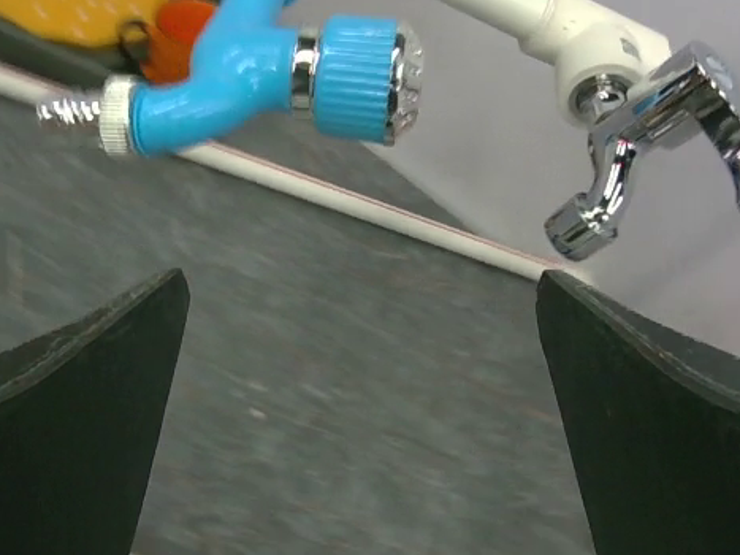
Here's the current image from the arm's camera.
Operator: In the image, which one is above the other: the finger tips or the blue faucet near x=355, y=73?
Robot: The blue faucet near x=355, y=73
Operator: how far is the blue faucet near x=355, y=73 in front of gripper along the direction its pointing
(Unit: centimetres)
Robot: Around 6.0 cm
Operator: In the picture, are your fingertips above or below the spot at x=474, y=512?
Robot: Above
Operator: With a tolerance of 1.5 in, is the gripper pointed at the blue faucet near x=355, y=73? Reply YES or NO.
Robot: YES
